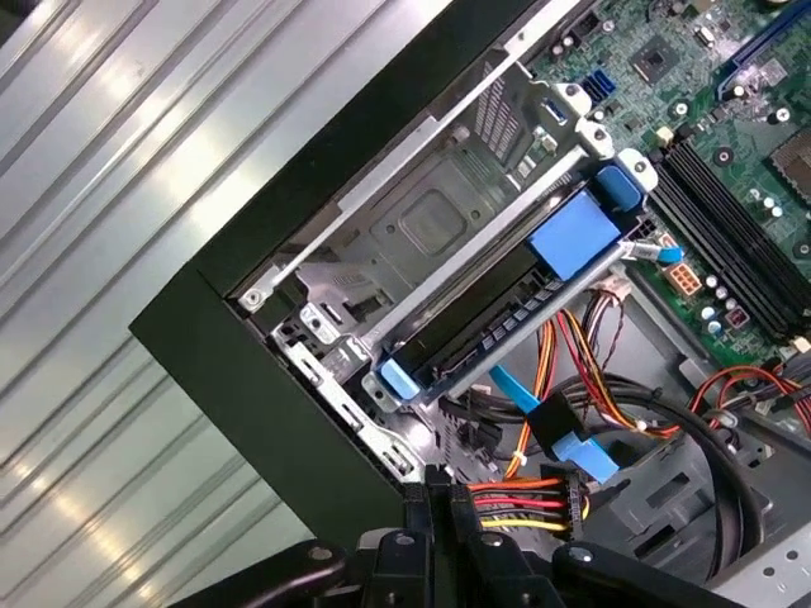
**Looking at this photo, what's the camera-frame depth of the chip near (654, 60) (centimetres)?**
30.0 cm

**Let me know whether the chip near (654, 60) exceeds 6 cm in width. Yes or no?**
no

